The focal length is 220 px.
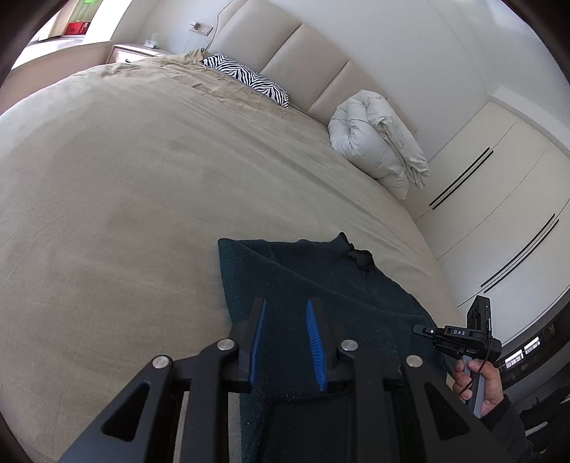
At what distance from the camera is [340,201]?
581 mm

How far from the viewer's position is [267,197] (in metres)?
0.348

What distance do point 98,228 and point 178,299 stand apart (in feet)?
0.326

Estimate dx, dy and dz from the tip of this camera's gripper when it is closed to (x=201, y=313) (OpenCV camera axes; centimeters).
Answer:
(-7.0, 2.2, 3.6)

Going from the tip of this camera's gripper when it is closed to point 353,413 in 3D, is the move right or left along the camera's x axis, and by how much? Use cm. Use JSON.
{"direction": "right", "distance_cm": 1.9}

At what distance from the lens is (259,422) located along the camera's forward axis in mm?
119

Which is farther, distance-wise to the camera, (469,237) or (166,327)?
(469,237)

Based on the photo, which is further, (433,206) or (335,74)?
(433,206)

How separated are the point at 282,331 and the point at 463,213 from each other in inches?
87.26

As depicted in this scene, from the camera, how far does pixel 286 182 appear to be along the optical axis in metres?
0.433

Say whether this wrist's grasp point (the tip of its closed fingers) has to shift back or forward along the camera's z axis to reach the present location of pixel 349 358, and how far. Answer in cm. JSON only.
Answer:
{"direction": "back", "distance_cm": 5.9}

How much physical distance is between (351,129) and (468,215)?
1.435m

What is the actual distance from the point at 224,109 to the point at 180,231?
48.9cm

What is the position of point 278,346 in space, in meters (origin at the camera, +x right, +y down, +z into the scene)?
(-0.006, 0.089, 0.180)

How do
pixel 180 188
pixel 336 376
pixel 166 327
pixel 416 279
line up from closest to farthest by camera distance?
pixel 336 376, pixel 166 327, pixel 180 188, pixel 416 279

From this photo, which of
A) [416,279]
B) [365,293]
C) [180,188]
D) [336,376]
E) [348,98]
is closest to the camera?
[336,376]

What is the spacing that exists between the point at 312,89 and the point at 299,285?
5.494ft

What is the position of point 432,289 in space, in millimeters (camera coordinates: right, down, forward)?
(542, 160, 665)

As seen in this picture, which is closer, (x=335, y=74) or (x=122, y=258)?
(x=122, y=258)

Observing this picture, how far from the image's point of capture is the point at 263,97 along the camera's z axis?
1045 mm

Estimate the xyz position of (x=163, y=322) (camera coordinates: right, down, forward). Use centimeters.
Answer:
(-9.3, 5.8, 14.0)

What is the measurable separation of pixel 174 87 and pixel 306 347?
0.660 meters

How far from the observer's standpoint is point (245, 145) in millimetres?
430

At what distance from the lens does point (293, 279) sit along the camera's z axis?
0.241m

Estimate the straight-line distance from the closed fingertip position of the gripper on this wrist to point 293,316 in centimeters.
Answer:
8.8

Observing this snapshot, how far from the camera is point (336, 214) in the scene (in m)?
0.499

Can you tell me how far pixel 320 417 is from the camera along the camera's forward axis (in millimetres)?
148
